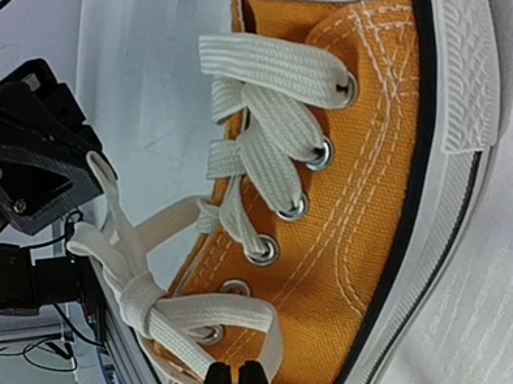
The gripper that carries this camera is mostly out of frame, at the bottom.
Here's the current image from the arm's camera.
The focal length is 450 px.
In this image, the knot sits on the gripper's left.
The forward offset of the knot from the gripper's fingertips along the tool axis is 33 mm.
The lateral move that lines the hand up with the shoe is 25 mm right.
